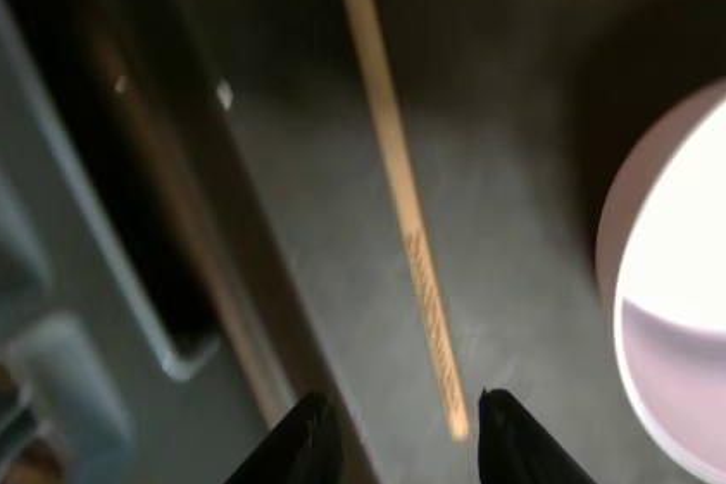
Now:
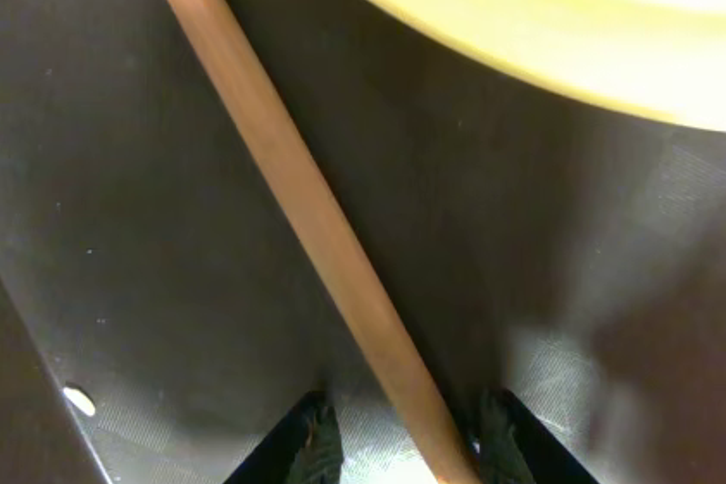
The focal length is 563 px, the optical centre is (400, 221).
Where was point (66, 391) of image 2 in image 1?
[218, 90]
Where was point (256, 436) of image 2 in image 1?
[331, 116]
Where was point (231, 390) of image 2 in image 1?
[318, 84]
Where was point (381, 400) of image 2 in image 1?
[407, 84]
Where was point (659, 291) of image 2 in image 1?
[564, 17]
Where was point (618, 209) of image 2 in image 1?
out of view
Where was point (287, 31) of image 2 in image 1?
out of view
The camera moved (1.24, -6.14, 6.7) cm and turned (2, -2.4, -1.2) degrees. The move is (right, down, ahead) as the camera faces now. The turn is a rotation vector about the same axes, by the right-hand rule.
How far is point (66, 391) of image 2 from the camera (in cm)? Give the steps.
In image 1: (218, 90)
Lens distortion: small
Corrected for the turn = (218, 90) rotated by (-2, 2.4, 1.2) degrees = (247, 109)
Parallax in y = 109 - 391 = -282 px
Pixels from centre = 109 - 221 = -112 px
Depth = (focal length * move down - pixels from centre * move ahead) / parallax = (563 * (-6.14) - (-112) * 6.7) / (-282) = (-3456.82 - (-750.4)) / (-282) = -2706.42 / (-282) = 9.6 cm
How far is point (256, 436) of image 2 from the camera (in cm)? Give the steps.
In image 1: (331, 116)
Lens distortion: small
Corrected for the turn = (331, 116) rotated by (-2, 2.4, 1.2) degrees = (357, 135)
Parallax in y = 135 - 436 = -301 px
Pixels from centre = 135 - 221 = -86 px
Depth = (focal length * move down - pixels from centre * move ahead) / parallax = (563 * (-6.14) - (-86) * 6.7) / (-301) = (-3456.82 - (-576.2)) / (-301) = -2880.62 / (-301) = 9.6 cm
